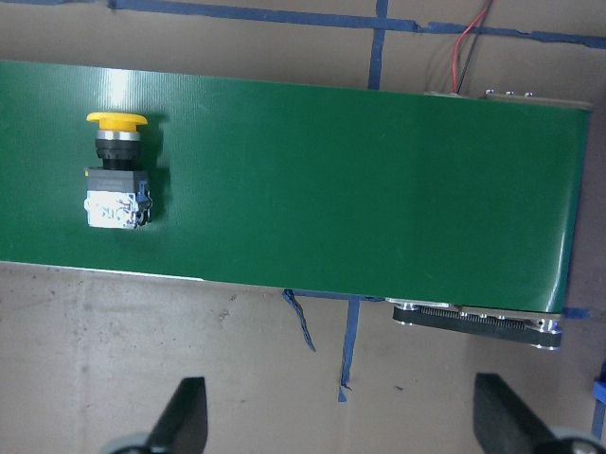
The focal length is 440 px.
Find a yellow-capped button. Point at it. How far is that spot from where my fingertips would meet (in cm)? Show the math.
Where the fingertips would meet: pixel (337, 385), depth ≈ 16.0 cm
Yellow-capped button: pixel (110, 120), depth ≈ 30.9 cm
Forward = object depth - fingertip depth = 30.9 - 16.0 = 14.9 cm
Right of the fingertips ≈ -14.8 cm
Down from the fingertips ≈ -13.2 cm
Distance = √(forward² + right² + down²) = √(14.9² + (-14.8)² + (-13.2)²) = 24.8 cm
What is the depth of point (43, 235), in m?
0.332
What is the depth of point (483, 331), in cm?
34.2
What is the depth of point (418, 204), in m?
0.326
